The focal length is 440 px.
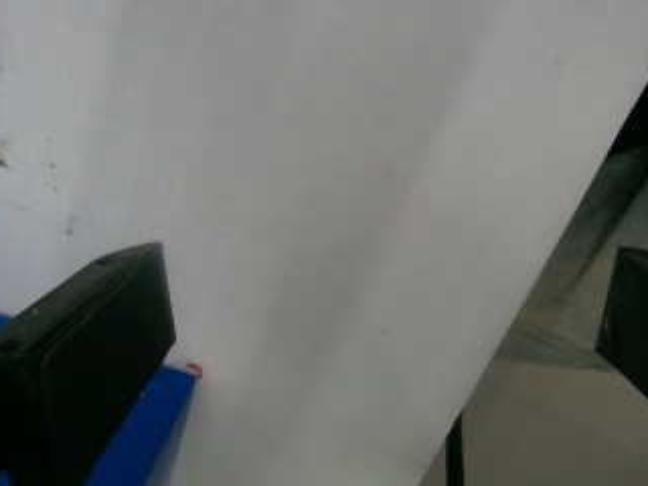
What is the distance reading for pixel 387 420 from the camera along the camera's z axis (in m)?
0.24

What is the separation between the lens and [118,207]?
209mm

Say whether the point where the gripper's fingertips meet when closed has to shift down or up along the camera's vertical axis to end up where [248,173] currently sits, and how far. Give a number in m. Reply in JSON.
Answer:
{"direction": "up", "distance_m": 0.039}

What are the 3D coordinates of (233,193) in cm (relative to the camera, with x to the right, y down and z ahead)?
(-4.1, -2.3, 20.4)

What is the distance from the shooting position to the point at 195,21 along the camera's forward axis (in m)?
0.18

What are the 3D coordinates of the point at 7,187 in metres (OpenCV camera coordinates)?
(-0.146, -0.026, 0.208)

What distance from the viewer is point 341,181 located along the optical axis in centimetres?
20.0

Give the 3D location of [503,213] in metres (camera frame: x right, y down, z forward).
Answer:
(0.084, -0.014, 0.202)

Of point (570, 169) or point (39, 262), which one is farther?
point (39, 262)

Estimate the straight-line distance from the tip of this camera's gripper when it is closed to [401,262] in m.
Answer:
0.10

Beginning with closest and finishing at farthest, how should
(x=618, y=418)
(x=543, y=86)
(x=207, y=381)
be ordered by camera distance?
(x=543, y=86) → (x=207, y=381) → (x=618, y=418)

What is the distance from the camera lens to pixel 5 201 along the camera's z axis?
8.27 inches

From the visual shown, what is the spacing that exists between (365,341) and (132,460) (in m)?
0.12

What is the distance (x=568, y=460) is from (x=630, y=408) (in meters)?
0.20

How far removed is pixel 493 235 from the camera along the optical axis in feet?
0.67

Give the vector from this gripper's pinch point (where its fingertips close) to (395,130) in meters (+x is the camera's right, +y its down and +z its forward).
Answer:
(0.018, -0.057, 0.078)

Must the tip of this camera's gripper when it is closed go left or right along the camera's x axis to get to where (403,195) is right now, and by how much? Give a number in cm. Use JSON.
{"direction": "right", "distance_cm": 2.3}

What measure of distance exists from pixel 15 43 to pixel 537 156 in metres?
0.23

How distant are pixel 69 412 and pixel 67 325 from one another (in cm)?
1.2

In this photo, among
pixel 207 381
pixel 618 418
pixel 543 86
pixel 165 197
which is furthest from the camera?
pixel 618 418

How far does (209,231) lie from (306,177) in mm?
54

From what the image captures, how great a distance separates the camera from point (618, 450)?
1048mm

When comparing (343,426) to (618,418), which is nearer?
(343,426)

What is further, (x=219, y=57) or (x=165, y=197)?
(x=165, y=197)

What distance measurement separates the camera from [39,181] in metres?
0.21

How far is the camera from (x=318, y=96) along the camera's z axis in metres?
0.19

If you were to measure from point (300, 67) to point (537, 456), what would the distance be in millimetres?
1193
